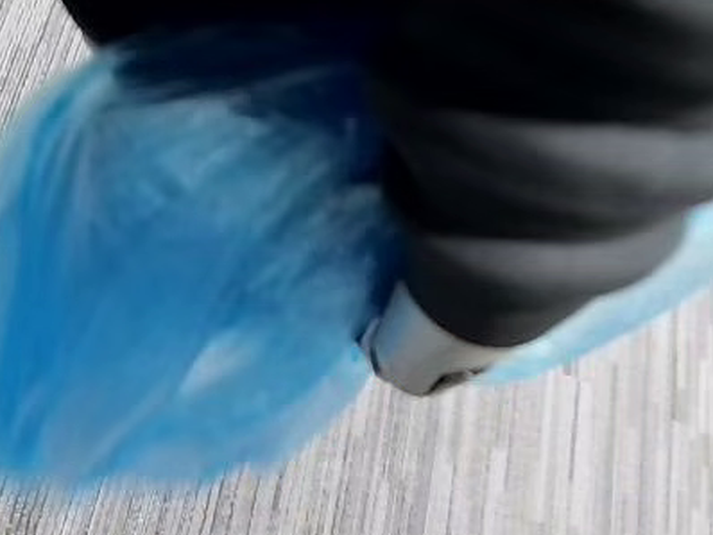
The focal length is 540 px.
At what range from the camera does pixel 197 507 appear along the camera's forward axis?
22.78 inches

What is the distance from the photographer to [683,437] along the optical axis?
1284 mm

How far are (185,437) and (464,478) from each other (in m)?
0.782

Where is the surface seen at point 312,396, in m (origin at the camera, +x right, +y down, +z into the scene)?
(-0.009, 0.028, 0.113)

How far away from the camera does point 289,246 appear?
0.285 ft

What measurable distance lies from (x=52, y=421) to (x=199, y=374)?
0.034 m

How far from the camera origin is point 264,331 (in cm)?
10.0

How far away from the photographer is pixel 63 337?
0.095 meters

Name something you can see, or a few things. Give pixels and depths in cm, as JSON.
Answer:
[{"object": "blue bag", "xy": [167, 301], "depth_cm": 9.1}]

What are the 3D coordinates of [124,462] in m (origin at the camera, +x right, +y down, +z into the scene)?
(-0.054, 0.045, 0.118)

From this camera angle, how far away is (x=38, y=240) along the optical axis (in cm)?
8.4

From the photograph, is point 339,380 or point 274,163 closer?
point 274,163

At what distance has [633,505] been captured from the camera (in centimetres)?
109.4

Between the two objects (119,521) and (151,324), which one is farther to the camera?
(119,521)

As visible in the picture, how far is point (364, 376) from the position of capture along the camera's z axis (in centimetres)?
11.5

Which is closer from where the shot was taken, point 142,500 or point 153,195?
point 153,195

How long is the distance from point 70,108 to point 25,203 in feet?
0.060

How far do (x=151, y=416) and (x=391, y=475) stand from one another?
0.680 m
